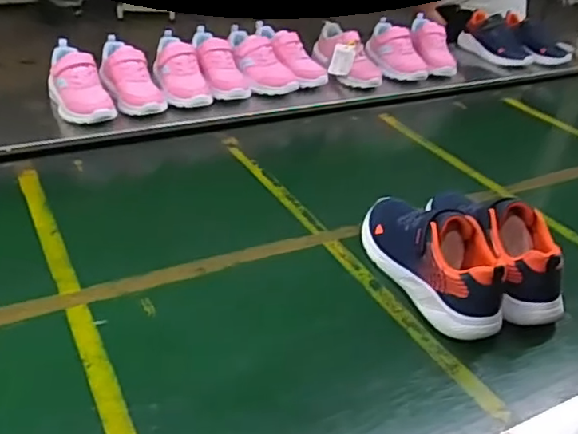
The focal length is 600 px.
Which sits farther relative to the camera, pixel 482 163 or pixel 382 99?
pixel 482 163

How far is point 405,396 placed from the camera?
24.83 inches

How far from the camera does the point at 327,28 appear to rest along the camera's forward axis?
1.339 metres

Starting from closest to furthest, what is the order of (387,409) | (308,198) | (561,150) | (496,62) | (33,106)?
(387,409) → (33,106) → (308,198) → (496,62) → (561,150)

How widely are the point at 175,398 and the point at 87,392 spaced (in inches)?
3.43

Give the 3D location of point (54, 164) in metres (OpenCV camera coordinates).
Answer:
(-0.439, -0.098, 1.128)

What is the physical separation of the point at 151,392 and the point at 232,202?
0.468 m

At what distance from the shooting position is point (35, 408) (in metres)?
0.573

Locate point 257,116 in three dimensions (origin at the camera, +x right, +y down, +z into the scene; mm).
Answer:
(-64, -204, 1213)

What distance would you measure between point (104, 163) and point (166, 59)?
232mm

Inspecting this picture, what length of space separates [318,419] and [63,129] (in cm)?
72.3

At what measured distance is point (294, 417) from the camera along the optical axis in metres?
0.601

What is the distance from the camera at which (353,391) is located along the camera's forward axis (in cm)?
63.4

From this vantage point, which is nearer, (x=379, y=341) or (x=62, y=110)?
(x=379, y=341)

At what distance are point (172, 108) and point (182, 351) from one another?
58.6 centimetres

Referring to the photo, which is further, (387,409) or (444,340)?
(444,340)

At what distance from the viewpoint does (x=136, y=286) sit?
0.736m

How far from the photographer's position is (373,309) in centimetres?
73.9

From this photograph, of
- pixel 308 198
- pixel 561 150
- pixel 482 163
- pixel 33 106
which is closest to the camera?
pixel 33 106

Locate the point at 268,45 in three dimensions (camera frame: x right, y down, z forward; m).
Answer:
(-0.042, -0.351, 1.229)

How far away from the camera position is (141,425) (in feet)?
1.876

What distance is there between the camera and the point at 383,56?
1.364m

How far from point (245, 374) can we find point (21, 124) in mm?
682
